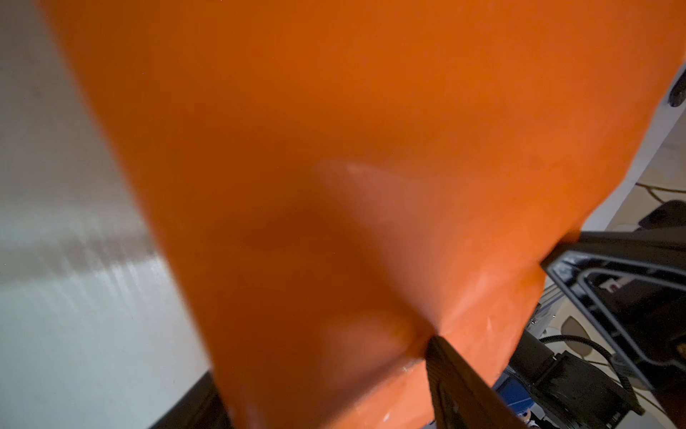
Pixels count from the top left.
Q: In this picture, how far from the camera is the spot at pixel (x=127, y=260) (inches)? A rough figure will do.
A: about 4 in
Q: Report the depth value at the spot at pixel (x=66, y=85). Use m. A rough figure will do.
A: about 0.07 m
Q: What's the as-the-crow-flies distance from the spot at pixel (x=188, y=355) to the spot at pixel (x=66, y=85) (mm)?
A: about 125 mm
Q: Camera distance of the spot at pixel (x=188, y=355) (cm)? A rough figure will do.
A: about 13 cm
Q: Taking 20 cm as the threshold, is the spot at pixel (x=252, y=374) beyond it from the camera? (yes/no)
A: no
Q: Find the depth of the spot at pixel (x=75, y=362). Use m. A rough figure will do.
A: about 0.10 m
